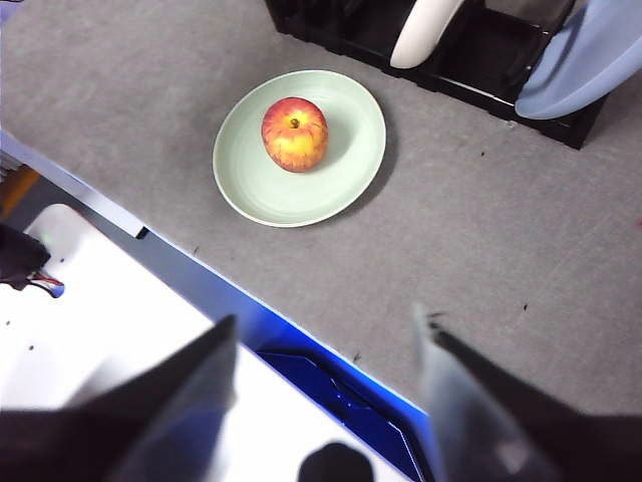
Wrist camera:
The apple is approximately 0.067 meters in width.
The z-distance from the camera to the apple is 0.463 meters.
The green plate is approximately 0.198 meters in width.
